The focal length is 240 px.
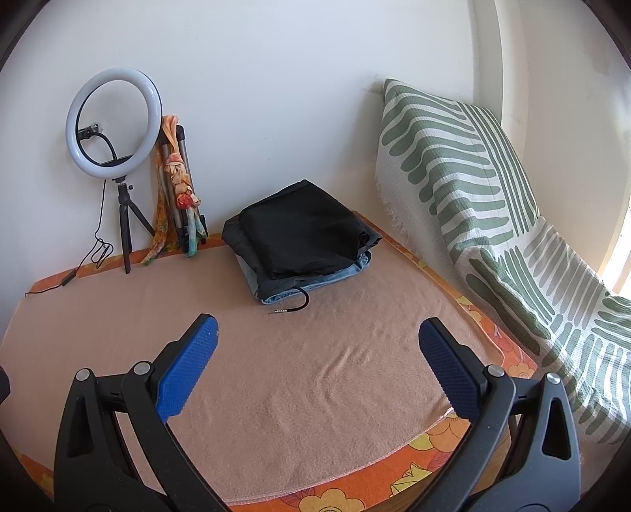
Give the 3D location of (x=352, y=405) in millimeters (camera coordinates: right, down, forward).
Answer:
(43, 188, 252)

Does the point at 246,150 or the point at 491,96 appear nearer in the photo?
the point at 246,150

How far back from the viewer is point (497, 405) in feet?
0.156

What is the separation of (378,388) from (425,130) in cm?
57.2

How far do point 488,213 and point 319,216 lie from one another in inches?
17.91

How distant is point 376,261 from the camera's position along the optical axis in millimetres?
519

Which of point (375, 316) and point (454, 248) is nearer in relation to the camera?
point (375, 316)

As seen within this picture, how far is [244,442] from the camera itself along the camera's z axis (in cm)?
20.5

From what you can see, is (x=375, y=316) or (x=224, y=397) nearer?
(x=224, y=397)

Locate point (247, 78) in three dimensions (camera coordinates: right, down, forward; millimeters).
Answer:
(-170, -416, 471)

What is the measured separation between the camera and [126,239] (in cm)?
45.9

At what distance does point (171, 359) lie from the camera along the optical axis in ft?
0.237

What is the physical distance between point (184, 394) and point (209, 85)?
0.618m

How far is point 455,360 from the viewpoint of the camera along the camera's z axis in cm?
7.4

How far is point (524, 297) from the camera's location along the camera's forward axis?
0.350m

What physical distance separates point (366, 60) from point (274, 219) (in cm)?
53.5

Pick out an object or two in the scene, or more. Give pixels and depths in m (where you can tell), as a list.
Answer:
- ring light [114,122]
- black drawcord [307,300]: 0.395 m
- orange floral sheet [434,445]: 0.192 m
- patterned scarf [180,189]: 0.452 m
- green-and-white striped throw [473,189]: 0.522 m

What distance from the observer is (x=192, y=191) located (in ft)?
1.590
